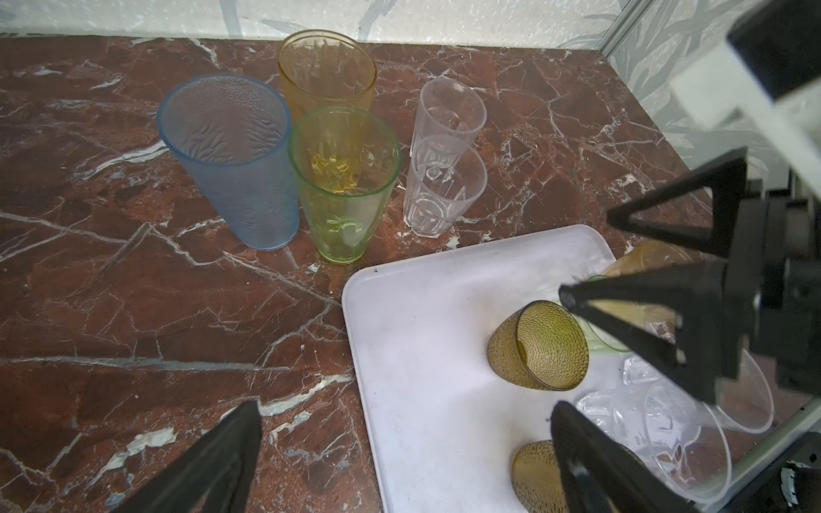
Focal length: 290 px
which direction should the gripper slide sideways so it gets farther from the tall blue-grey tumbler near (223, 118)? right
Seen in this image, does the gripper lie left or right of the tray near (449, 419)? left
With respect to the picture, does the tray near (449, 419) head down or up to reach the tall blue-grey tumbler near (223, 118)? up
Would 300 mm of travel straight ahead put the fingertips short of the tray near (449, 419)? no
